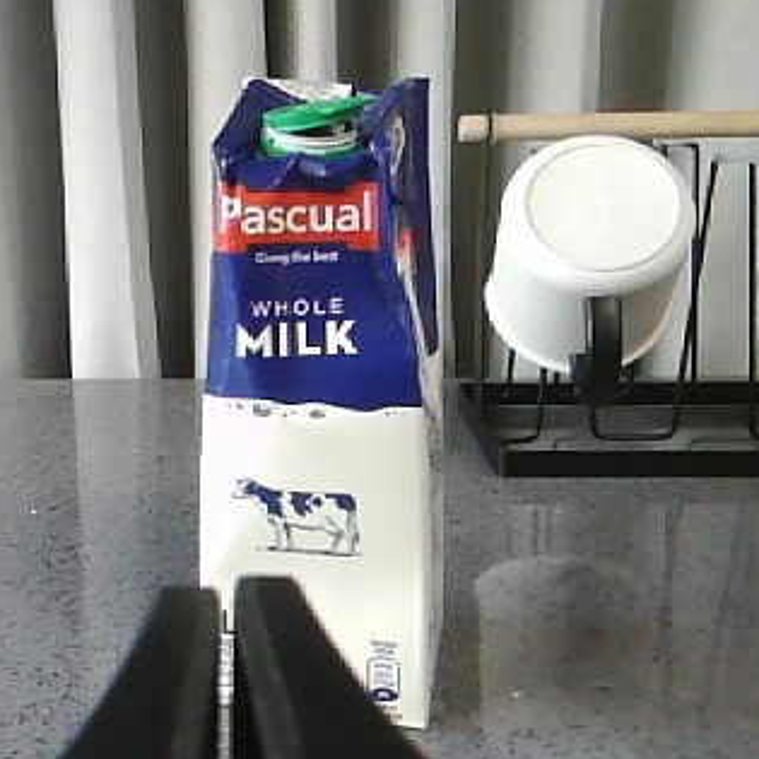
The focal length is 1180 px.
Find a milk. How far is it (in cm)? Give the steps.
Position in the image: (328, 396)
Edges: (204, 399), (433, 405)
Span in the image = √((433 - 204)² + (405 - 399)²) = 229 px
True span ≈ 6.9 cm
Depth = focal length × true span / span in the image = 1180 × 6.9 / 229 = 35.6 cm
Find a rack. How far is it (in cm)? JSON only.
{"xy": [719, 418], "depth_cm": 67.5}
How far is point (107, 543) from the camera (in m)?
0.527
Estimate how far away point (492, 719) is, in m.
0.385
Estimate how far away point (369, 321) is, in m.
0.350
